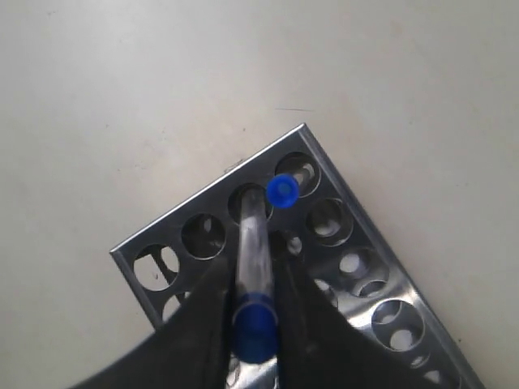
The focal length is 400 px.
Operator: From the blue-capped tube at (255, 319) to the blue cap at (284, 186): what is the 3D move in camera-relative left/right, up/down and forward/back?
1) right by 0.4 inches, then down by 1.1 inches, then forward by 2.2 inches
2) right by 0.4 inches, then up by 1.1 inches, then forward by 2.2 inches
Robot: 2
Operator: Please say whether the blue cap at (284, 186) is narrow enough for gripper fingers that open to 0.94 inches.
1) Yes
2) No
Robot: 1
